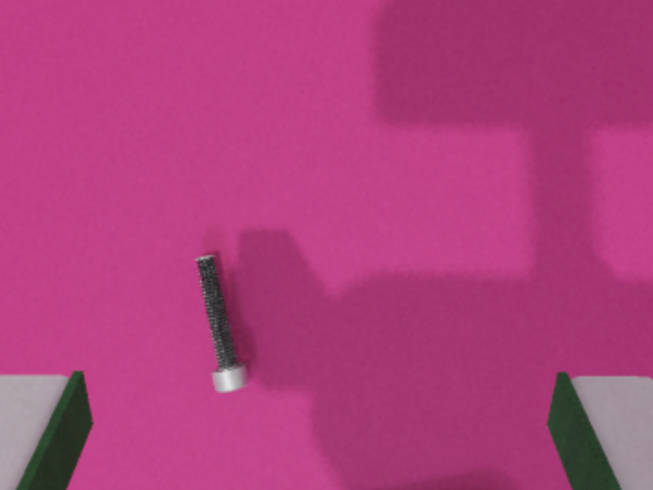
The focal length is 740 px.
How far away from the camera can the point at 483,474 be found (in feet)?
0.655

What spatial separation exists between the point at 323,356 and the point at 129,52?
99 mm

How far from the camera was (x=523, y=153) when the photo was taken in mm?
192

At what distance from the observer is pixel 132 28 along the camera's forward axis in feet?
0.661

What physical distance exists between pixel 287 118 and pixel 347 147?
1.8 centimetres

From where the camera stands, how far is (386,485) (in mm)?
203

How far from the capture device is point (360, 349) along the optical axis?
0.659ft

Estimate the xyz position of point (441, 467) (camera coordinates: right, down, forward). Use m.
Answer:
(0.032, 0.061, 0.201)

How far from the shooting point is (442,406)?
19.9 centimetres

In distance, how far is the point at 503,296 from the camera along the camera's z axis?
19.5 cm

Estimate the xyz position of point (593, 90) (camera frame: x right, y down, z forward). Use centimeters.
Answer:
(6.9, -3.9, 18.9)

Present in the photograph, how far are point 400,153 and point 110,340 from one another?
9.7 cm

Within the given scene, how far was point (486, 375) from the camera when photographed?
0.198m
